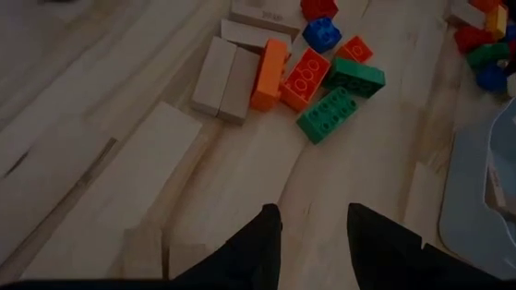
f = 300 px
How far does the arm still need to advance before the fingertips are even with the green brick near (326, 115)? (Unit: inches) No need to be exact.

8 inches

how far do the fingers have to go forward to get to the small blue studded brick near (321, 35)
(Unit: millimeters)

274 millimeters

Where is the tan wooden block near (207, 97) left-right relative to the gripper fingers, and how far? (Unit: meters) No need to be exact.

0.09 meters to the left

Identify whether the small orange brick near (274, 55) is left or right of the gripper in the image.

left

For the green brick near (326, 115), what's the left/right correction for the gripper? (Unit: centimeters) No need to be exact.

3 centimeters to the right

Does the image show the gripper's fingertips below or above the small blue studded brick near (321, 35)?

below

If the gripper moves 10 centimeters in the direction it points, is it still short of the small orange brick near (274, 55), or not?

yep

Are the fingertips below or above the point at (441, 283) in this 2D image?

above

